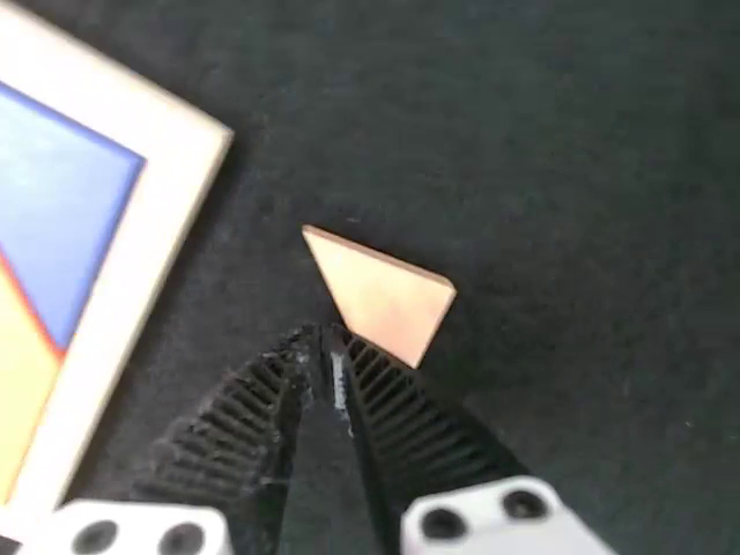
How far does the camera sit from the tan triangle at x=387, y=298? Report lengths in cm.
~11.5 cm

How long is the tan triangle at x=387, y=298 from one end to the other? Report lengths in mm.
~31 mm

